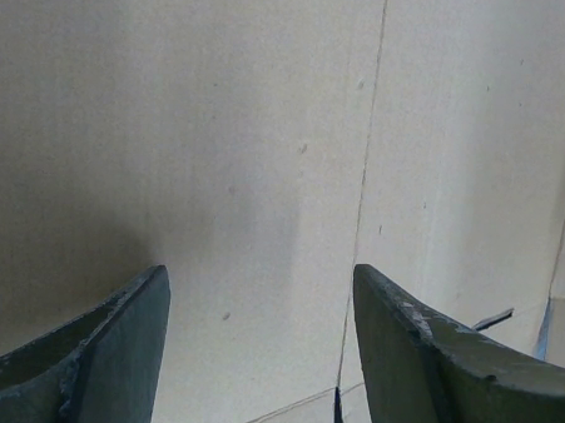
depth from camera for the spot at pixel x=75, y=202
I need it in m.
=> Depth: 0.129 metres.
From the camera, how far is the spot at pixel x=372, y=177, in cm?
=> 21.0 centimetres.
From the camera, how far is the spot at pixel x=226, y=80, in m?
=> Roughly 0.152 metres.
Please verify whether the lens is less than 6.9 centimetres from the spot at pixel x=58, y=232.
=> No
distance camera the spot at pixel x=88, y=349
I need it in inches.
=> About 3.3 inches.
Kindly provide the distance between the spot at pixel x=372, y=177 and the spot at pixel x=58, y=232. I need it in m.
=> Best guess: 0.130 metres.
